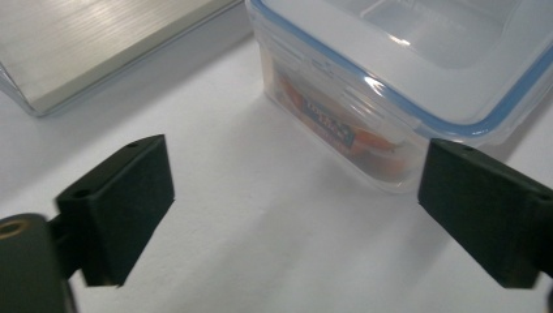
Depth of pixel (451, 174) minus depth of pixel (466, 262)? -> -0.053 m
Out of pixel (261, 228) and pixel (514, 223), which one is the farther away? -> pixel (261, 228)
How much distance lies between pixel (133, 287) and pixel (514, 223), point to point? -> 0.148 m
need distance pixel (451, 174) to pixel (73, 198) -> 0.098 m
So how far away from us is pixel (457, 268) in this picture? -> 0.135 m
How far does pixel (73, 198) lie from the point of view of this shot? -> 0.061 m
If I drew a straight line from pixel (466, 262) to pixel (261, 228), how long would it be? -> 0.101 m
